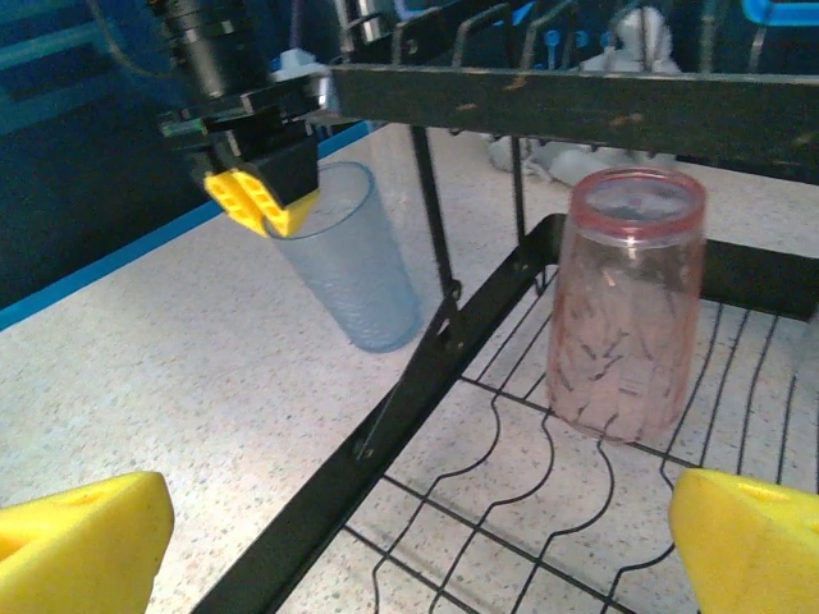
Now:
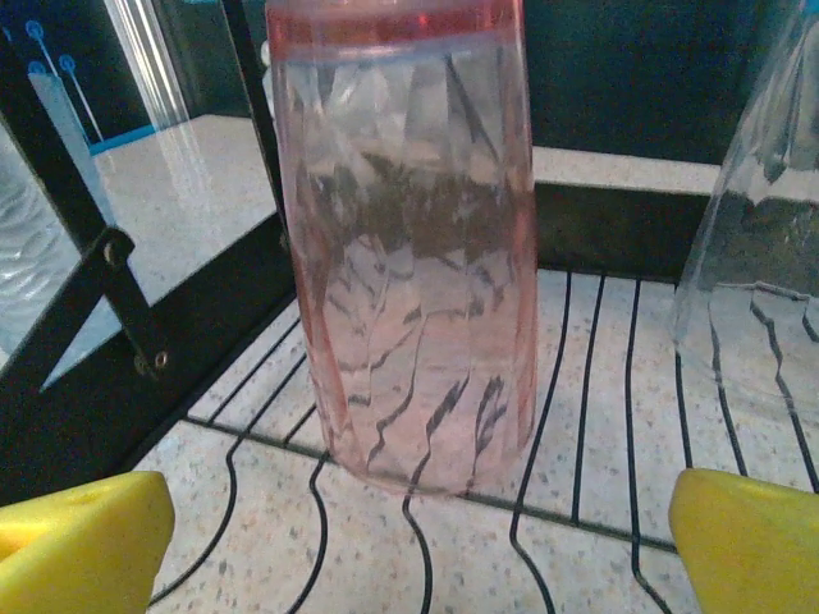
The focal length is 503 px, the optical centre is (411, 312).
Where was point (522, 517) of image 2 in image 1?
[667, 461]
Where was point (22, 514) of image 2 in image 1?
on the gripper
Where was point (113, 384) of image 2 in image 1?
[438, 357]
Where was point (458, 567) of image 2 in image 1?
[624, 483]
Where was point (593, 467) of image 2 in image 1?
[717, 442]
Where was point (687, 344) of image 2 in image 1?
[808, 369]
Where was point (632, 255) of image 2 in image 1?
[775, 296]
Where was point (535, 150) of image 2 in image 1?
[707, 170]
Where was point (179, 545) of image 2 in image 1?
[459, 447]
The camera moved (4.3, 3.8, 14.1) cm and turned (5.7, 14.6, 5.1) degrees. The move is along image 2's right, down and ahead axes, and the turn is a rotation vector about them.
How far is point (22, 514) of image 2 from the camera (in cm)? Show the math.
In image 1: it moves with the camera, so can't triangulate
Depth ≈ 7.3 cm
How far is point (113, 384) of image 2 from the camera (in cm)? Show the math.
In image 1: (438, 357)
Lens distortion: small
With the camera's turn undone = (438, 357) rotated by (-5.7, -14.6, -5.1) degrees = (314, 413)
Parallax in x = 314 - 113 = 201 px
Pixels from centre = 314 - 411 = -97 px
Depth = (focal length × move right - pixels from centre × move ahead) / parallax = (503 × 4.3 - (-97) × 14.1) / 201 = (2162.9 - (-1367.7)) / 201 = 3530.6 / 201 = 17.6 cm
